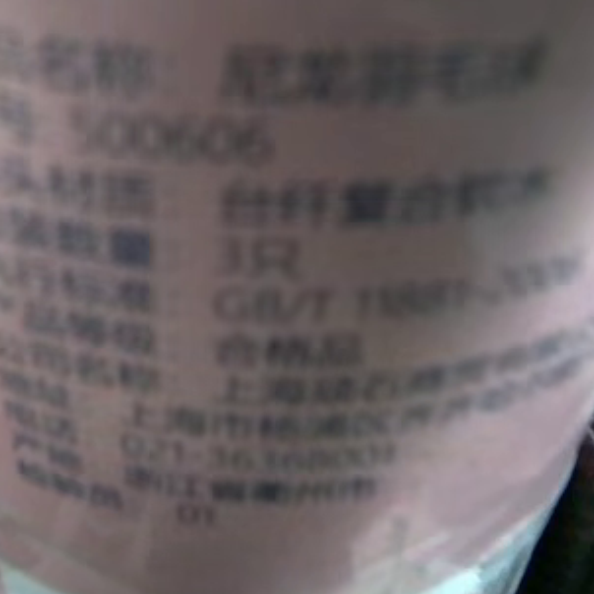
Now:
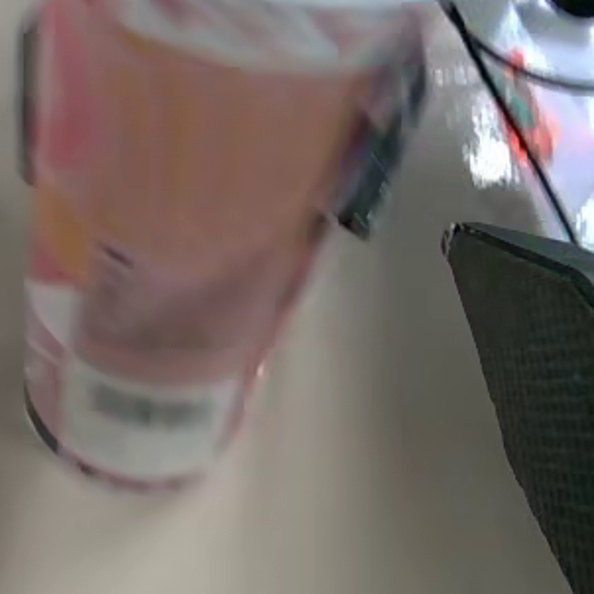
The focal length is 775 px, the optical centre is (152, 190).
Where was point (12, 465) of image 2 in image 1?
out of view
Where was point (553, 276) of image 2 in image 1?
on the gripper
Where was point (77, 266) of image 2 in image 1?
moved
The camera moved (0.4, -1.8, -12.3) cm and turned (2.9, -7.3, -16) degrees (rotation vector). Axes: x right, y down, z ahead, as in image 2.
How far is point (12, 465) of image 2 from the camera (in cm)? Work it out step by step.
In image 1: out of view, so can't triangulate
Estimated depth ~ 19.6 cm
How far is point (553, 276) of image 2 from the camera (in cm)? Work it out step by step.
In image 1: it moves with the camera, so can't triangulate
Estimated depth ~ 7.8 cm
